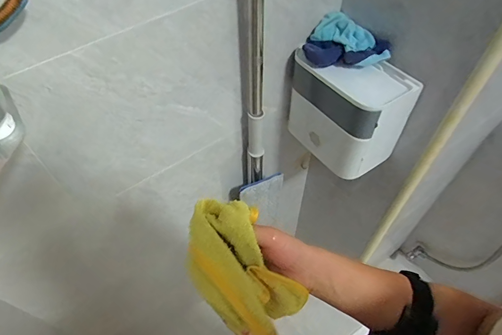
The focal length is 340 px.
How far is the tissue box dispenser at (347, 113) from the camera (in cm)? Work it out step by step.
Edge pixels: (291, 89), (422, 89)
True span ~ 26.3 cm
Apparent span = 422 - 291 = 131 px
Depth = focal length * true span / apparent span = 340 * 26.3 / 131 = 68.3 cm
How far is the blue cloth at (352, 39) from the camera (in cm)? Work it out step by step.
Edge pixels: (302, 45), (390, 45)
True span ~ 16.2 cm
Apparent span = 390 - 302 = 88 px
Depth = focal length * true span / apparent span = 340 * 16.2 / 88 = 62.6 cm
